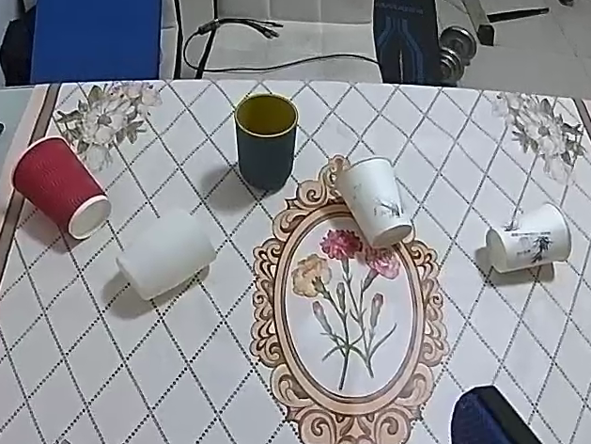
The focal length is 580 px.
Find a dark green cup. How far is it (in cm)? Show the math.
Location: (267, 118)
Edge pixels: (266, 93), (266, 193)
Size in the image = 193 − 93 = 100 px
True size ≈ 12.4 cm
Distance = focal length × true size / size in the image = 580 × 12.4 / 100 = 71.9 cm
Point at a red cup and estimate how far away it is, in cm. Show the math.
Location: (48, 177)
Edge pixels: (25, 150), (100, 226)
Size in the image = √((100 − 25)² + (226 − 150)²) = 107 px
True size ≈ 13.2 cm
Distance = focal length × true size / size in the image = 580 × 13.2 / 107 = 71.6 cm
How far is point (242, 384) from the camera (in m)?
0.587
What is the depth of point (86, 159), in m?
0.785
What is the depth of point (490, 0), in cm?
222.7
